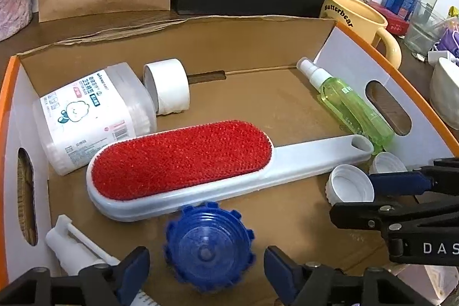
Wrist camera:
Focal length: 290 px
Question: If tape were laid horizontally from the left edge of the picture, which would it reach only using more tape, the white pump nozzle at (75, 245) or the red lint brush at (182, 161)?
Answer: the red lint brush

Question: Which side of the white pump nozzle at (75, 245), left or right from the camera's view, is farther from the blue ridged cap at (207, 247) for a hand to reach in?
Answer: left

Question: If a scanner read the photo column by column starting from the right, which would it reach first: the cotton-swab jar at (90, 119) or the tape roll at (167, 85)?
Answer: the tape roll

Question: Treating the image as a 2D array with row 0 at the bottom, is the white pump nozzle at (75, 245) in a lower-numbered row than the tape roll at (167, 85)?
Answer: yes

